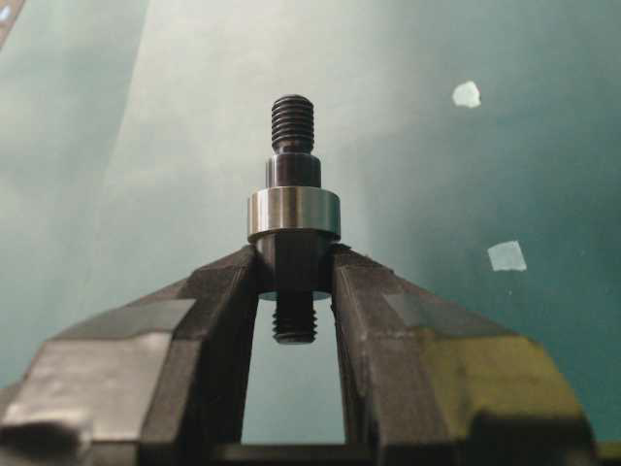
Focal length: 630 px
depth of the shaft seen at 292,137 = 6.4 inches
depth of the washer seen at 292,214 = 6.1 inches
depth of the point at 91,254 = 10.9 inches
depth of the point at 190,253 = 10.3 inches
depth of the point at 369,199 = 9.9 inches
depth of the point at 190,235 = 10.5 inches
